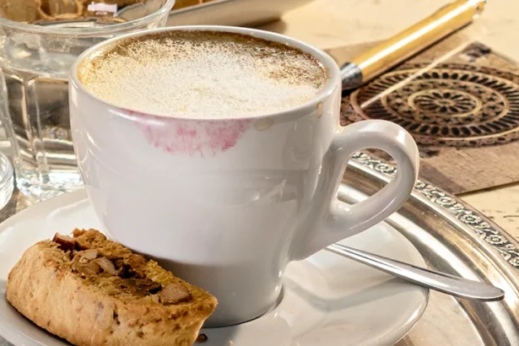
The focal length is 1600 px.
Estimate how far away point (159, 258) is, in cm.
51.9
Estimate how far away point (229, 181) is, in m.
0.498
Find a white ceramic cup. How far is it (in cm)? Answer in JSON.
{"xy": [230, 184], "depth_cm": 49.9}
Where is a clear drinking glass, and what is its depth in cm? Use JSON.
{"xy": [51, 49], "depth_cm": 61.9}
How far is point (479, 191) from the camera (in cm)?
68.0
